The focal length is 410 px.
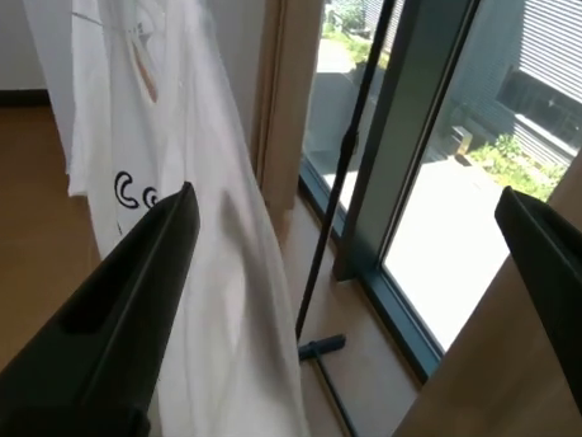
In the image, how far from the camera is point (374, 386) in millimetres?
1290

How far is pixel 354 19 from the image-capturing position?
1.457 meters

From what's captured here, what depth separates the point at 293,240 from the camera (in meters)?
1.747

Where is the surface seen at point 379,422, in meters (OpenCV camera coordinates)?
(0.267, 0.611, 1.209)

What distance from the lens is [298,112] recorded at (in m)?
1.564

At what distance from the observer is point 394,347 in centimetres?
141.2

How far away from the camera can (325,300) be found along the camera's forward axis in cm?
153.3

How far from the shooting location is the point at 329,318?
1.477 meters

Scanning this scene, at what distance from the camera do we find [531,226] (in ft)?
0.414

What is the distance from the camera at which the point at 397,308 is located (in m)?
1.504
